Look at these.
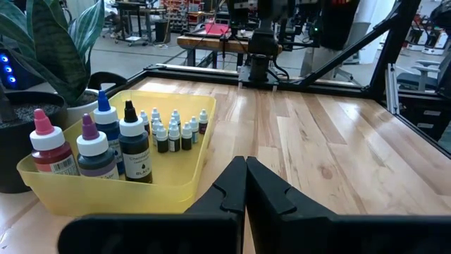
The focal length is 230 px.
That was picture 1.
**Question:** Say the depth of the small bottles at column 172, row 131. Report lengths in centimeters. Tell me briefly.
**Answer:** About 37.2 cm from the camera.

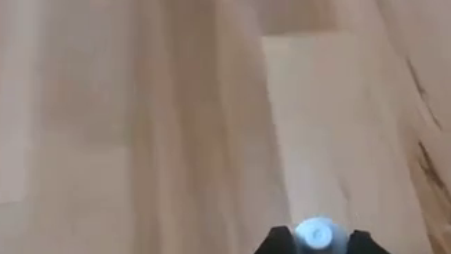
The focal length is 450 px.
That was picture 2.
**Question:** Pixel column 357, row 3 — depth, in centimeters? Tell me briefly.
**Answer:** Close to 18.8 cm.

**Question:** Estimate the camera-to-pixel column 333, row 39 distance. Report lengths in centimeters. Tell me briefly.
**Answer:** I'd say 18.0 cm.

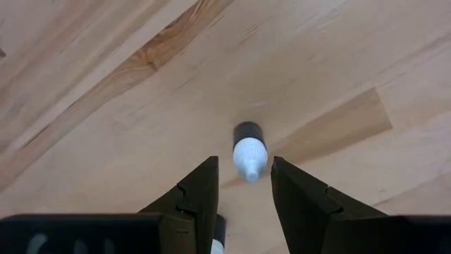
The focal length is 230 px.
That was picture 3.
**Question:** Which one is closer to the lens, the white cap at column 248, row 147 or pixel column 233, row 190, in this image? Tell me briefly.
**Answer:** The white cap at column 248, row 147 is closest.

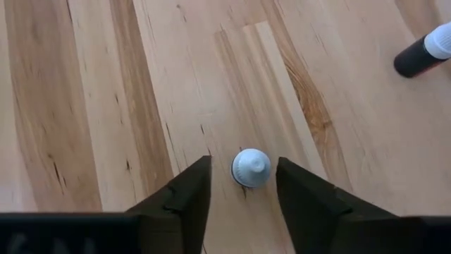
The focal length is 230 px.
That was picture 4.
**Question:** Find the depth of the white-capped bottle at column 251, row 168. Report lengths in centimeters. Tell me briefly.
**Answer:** 9.8 cm.

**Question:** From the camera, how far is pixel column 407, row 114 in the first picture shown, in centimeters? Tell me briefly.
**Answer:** Looks like 70.8 cm.

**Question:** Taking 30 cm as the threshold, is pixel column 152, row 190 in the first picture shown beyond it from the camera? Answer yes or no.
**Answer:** no

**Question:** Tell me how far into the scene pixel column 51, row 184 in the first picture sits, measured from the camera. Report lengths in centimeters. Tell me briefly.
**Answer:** Its depth is about 22.4 cm.

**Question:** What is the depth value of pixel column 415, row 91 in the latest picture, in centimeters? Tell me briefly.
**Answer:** Its depth is about 15.5 cm.

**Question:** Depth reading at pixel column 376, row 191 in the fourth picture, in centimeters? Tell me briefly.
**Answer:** Its depth is about 14.1 cm.

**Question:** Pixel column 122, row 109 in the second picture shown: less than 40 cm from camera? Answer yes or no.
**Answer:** yes

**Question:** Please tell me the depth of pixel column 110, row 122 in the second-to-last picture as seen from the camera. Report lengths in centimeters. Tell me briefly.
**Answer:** About 15.8 cm from the camera.

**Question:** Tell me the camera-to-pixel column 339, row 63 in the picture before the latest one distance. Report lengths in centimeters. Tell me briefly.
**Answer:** Somewhere near 13.9 cm.

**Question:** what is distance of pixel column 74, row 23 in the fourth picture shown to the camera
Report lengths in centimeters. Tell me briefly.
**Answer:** It's about 16.6 cm away.

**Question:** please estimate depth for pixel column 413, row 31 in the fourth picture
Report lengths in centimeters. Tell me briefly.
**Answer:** Pixel column 413, row 31 in the fourth picture sits about 16.5 cm away.

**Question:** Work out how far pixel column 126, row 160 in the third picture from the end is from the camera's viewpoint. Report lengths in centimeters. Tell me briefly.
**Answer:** Somewhere near 16.3 cm.

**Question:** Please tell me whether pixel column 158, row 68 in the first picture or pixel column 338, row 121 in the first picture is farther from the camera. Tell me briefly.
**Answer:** Farther: pixel column 158, row 68 in the first picture

